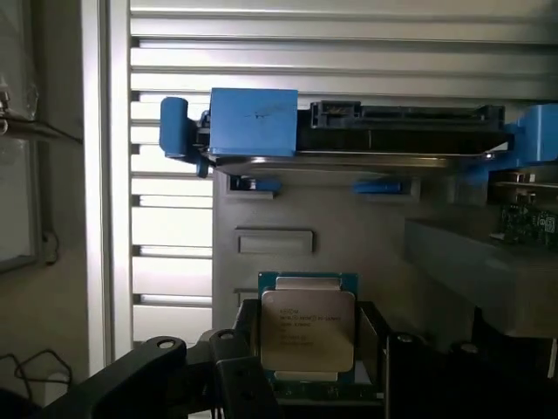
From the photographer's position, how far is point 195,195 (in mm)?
266

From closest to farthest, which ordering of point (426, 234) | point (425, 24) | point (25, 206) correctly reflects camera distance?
point (426, 234)
point (425, 24)
point (25, 206)

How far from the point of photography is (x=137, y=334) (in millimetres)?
277

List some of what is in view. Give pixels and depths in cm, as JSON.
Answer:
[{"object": "cpu", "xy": [308, 326], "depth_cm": 13.9}]

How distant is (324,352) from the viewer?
0.139m

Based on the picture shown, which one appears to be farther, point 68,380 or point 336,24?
point 68,380

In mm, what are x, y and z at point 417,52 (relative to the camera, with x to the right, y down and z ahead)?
(103, -119, 251)

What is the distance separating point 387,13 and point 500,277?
0.689 ft

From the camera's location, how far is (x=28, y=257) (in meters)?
1.000

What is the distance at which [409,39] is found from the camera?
0.250 metres

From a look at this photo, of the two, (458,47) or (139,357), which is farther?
(458,47)

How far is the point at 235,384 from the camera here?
0.079 meters

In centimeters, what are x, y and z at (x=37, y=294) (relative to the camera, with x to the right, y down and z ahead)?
(-80.7, 27.1, 113.6)

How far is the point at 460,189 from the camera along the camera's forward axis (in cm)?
24.2

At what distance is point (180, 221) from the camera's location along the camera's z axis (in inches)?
10.56

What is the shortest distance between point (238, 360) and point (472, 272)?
0.112 m

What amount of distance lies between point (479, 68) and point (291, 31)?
142mm

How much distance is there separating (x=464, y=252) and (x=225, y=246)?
0.162 m
